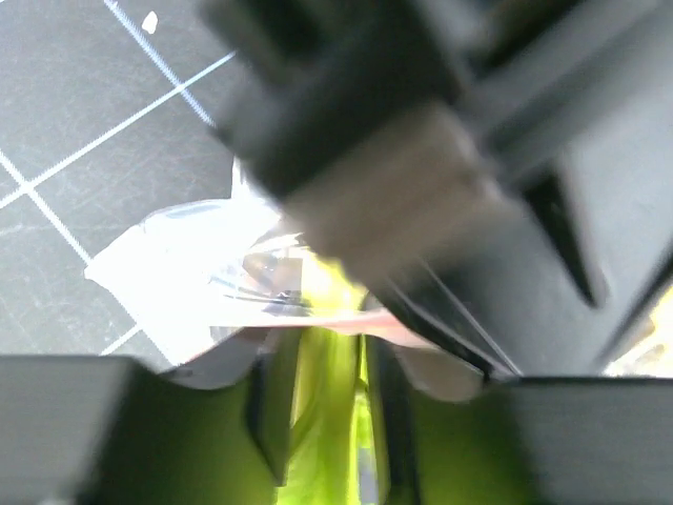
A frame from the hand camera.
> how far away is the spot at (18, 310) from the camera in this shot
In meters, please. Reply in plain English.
The spot at (18, 310) lies at roughly 0.23m from the camera.
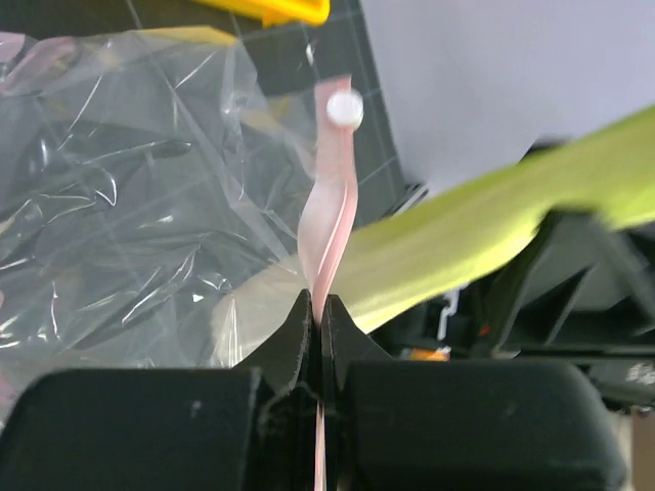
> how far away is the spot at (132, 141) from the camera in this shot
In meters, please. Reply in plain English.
The spot at (132, 141) lies at roughly 0.32m from the camera.
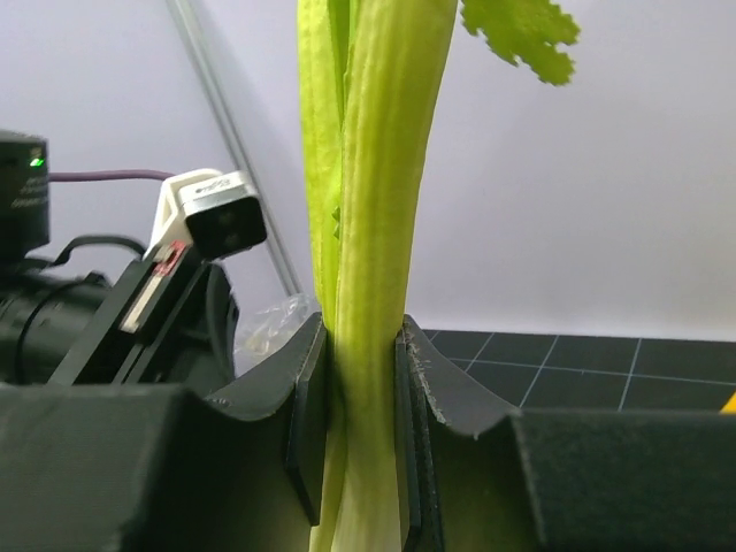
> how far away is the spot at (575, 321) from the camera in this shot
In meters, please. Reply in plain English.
The spot at (575, 321) lies at roughly 0.67m from the camera.
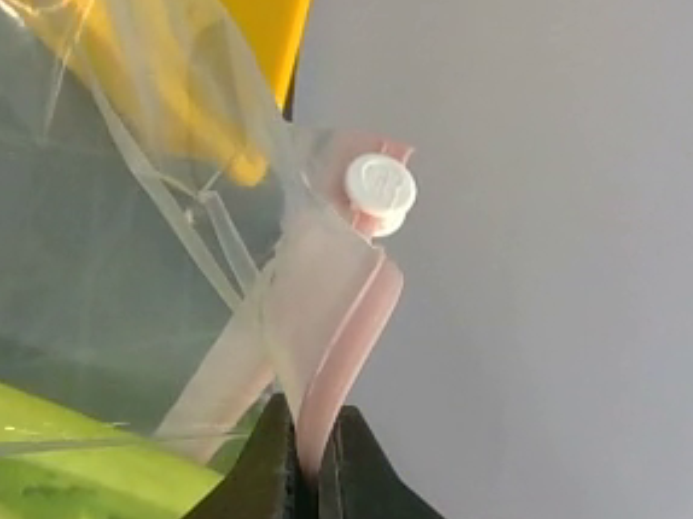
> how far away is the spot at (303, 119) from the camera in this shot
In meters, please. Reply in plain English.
The spot at (303, 119) lies at roughly 0.78m from the camera.
